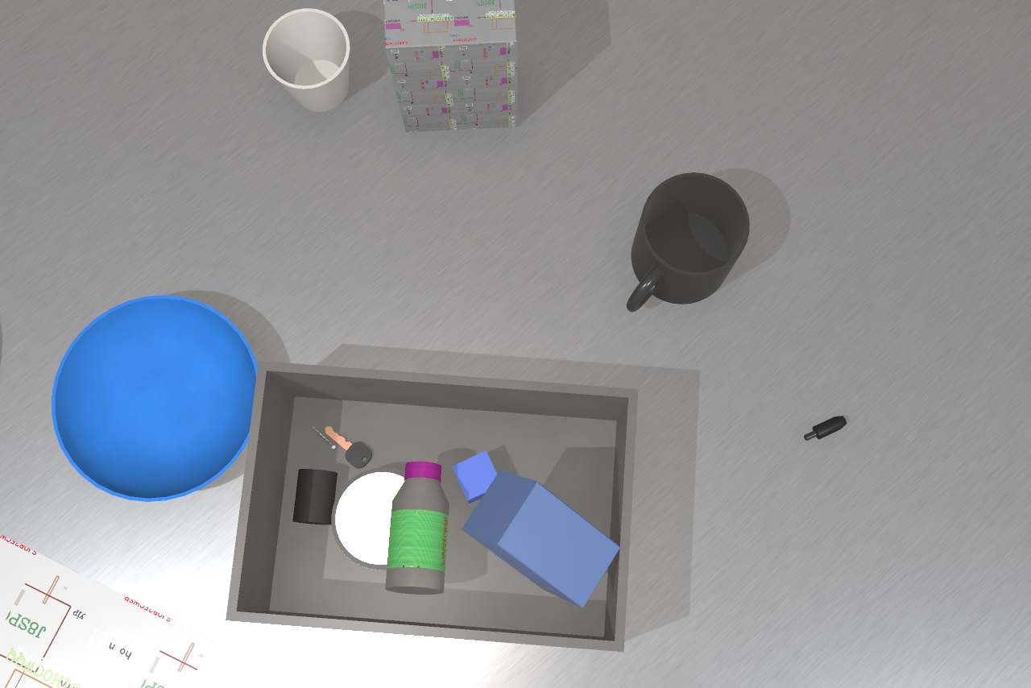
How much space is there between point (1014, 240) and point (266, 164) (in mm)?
690

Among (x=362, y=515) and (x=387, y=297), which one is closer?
(x=362, y=515)

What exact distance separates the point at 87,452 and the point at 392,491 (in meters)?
0.266

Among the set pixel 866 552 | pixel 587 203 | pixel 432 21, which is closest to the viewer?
pixel 432 21

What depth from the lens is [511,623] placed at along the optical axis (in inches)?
39.08

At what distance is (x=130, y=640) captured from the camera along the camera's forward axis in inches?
39.14

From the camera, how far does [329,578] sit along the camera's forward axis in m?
1.002

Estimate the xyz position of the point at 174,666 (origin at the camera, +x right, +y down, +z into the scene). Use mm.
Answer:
(-288, 273, 989)

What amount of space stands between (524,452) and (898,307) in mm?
361

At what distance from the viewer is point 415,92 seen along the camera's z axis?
1009 millimetres

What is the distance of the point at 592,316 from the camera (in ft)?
3.457

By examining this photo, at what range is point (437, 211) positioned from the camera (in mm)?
1076

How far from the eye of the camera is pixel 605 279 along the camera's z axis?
41.78 inches

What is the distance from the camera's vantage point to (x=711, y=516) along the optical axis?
1.014 metres

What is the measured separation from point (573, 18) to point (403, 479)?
469 millimetres

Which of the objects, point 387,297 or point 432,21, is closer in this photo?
point 432,21

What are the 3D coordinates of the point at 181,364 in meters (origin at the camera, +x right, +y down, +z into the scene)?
(-0.297, 0.018, 1.042)
